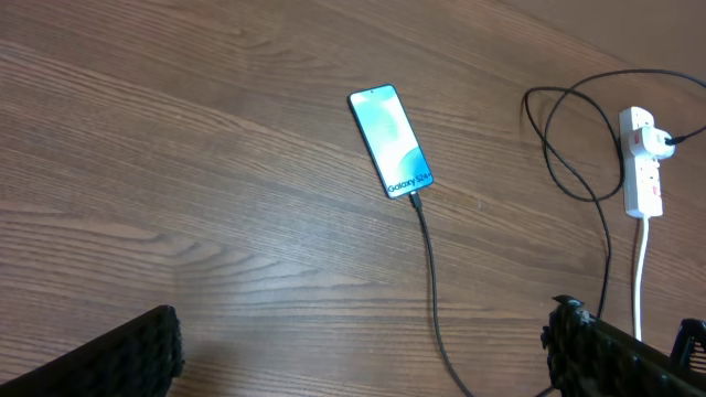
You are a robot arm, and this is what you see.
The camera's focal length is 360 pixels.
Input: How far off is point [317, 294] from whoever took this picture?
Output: Looks like 17.0 inches.
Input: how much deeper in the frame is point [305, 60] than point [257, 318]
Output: Depth difference is 3.4 inches.
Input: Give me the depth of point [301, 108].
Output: The camera is 18.8 inches from point [301, 108].
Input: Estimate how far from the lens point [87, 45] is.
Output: Maybe 16.2 inches.
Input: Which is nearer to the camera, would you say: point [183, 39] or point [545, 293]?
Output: Point [183, 39] is nearer.
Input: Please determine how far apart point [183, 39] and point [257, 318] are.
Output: Around 14.0 inches.
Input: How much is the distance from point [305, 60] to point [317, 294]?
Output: Looks like 12.4 inches.
